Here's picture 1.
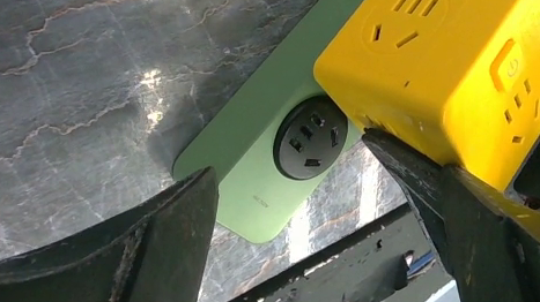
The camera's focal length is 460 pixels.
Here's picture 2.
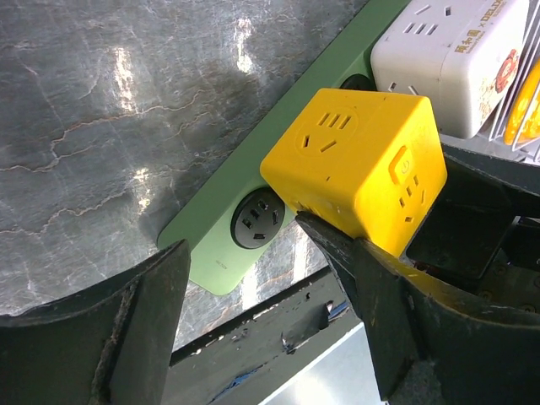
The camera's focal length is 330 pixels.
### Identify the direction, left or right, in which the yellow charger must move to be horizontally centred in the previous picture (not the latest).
Left.

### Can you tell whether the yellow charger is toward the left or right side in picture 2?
Right.

